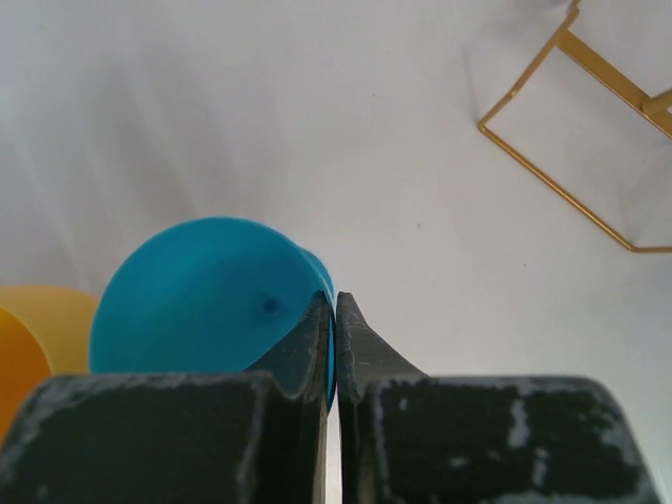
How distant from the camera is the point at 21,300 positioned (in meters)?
0.136

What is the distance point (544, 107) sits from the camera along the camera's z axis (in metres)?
0.300

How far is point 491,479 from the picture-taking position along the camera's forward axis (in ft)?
0.097

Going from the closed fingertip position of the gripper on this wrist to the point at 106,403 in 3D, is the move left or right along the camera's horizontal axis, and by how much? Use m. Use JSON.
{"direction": "left", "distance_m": 0.017}

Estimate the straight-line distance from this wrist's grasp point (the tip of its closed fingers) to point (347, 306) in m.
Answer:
0.020

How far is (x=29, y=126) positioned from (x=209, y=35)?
14.4 cm

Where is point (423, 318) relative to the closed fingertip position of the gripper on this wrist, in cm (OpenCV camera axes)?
(6.3, 2.9, 14.7)

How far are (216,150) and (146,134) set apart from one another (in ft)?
0.170

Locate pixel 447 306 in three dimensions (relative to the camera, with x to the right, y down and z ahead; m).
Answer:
(0.079, 0.039, 0.297)

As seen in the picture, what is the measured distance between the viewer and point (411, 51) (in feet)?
0.975

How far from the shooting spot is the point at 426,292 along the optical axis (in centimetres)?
29.6

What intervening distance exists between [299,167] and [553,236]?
7.60 inches

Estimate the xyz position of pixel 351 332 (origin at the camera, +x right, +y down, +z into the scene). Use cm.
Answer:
(0.3, 2.0, 10.4)

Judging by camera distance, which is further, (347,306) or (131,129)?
(131,129)

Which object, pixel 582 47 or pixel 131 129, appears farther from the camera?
pixel 131 129

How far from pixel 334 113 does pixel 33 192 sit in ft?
0.731

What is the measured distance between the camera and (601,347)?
0.983 feet

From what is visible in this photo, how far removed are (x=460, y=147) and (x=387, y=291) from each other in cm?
11.8

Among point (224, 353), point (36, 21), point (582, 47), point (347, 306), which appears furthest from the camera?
point (36, 21)

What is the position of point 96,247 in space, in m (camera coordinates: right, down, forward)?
(-0.174, -0.004, 0.290)

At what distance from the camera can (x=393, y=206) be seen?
11.66 inches

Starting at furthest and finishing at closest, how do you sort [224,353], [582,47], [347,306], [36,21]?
[36,21] > [582,47] > [224,353] > [347,306]

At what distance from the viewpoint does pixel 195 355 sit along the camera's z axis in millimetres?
158

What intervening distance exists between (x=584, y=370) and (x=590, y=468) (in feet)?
1.058

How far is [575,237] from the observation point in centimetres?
30.0

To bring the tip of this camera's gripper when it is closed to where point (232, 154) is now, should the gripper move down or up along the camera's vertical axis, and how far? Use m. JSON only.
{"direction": "up", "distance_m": 0.089}
